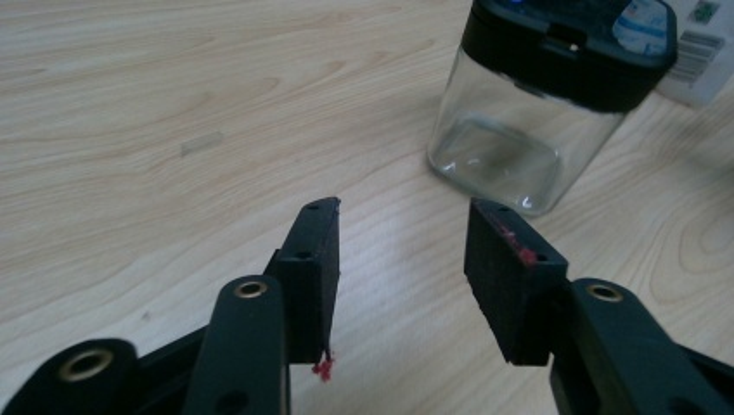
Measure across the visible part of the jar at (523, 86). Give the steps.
True size ~ 6.8 cm
Edge pixels: (453, 64), (621, 119)
Apparent size = sqrt((621 - 453)**2 + (119 - 64)**2) = 177 px
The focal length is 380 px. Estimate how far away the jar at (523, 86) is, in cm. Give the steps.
Distance from the camera = focal length * true size / apparent size = 380 * 6.8 / 177 = 14.6 cm
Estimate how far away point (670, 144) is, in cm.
24.7
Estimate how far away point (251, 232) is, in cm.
16.4
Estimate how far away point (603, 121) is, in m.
0.14
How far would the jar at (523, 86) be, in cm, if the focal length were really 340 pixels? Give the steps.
Distance from the camera = focal length * true size / apparent size = 340 * 6.8 / 177 = 13.1 cm
